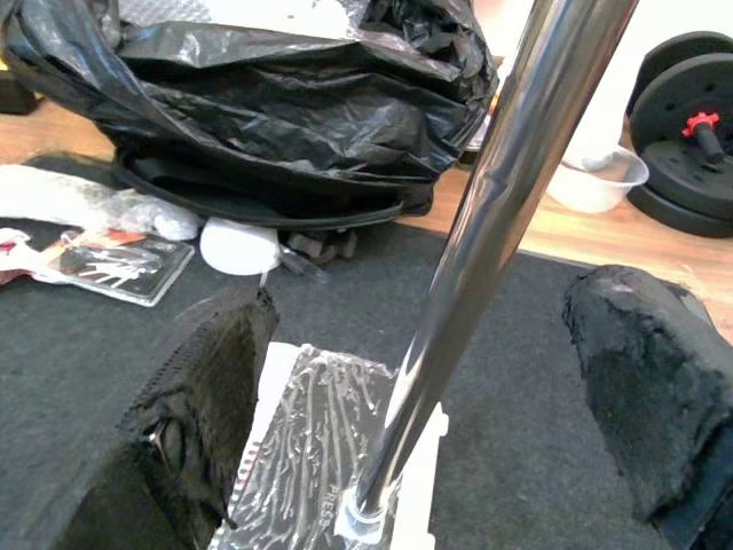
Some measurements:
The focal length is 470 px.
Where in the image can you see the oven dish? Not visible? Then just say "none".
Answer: none
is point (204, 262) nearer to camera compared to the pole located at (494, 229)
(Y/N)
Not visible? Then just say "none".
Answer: N
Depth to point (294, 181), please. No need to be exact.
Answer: I'd say 19 inches.
